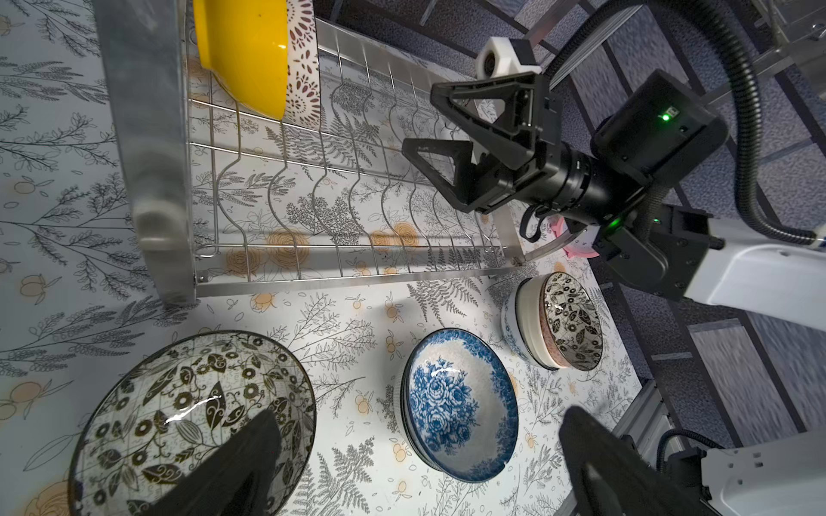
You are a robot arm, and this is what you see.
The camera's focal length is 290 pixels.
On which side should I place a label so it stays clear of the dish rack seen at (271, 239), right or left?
Right
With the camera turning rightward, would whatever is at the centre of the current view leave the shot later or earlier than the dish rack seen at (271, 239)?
Later
